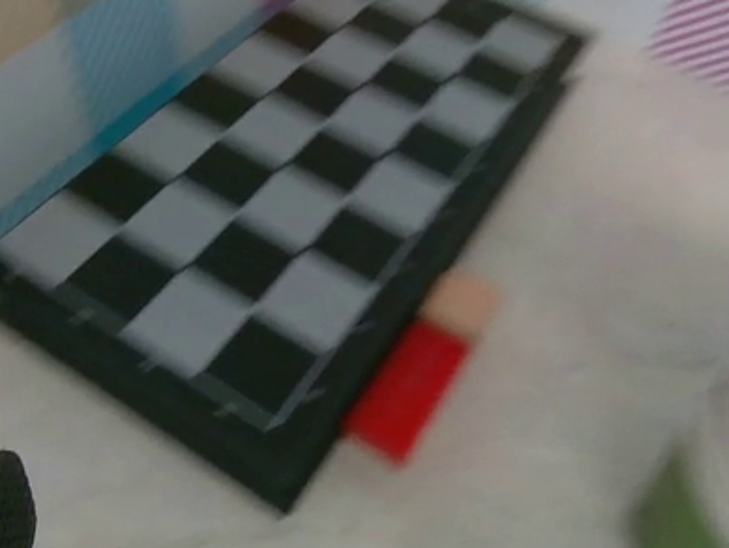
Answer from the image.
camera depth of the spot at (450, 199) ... 38.6 cm
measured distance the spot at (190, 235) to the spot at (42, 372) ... 9.4 cm
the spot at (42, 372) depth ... 35.5 cm
